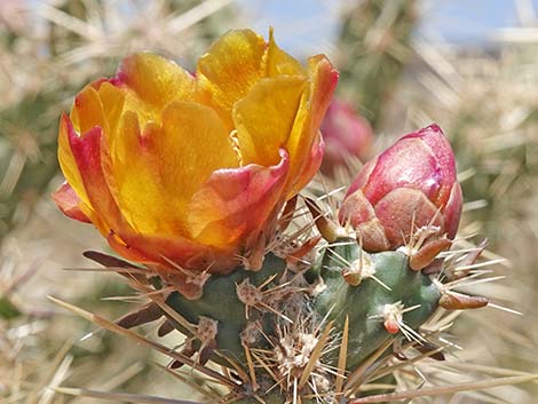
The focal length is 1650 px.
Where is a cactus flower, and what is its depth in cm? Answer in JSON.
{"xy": [194, 151], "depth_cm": 26.4}
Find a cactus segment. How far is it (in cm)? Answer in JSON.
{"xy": [373, 298], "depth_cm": 28.6}
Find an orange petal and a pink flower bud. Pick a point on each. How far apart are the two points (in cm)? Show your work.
Orange petal: at (310, 117), depth ≈ 26.6 cm
Pink flower bud: at (405, 192), depth ≈ 28.7 cm
Difference in the image plane ≈ 2.1 cm
Depth difference = 28.7 - 26.6 = 2.1 cm
Total distance = √(difference in the image plane² + depth difference²) = √(2.1² + 2.1²) = 3.0 cm
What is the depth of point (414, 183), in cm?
28.8
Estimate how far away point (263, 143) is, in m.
0.27
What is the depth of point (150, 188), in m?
0.27
